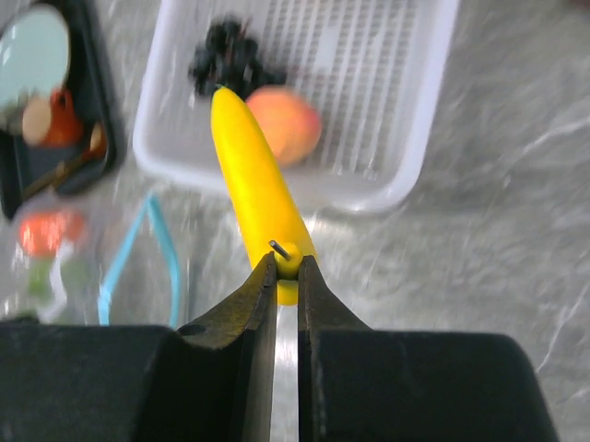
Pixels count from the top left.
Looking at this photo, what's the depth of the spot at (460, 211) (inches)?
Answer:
12.7
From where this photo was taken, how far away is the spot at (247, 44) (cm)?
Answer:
35.4
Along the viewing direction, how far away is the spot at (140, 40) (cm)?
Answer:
50.3
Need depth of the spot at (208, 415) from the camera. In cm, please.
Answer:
4.4
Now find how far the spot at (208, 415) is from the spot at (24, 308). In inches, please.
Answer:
25.8
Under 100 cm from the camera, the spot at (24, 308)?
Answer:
yes
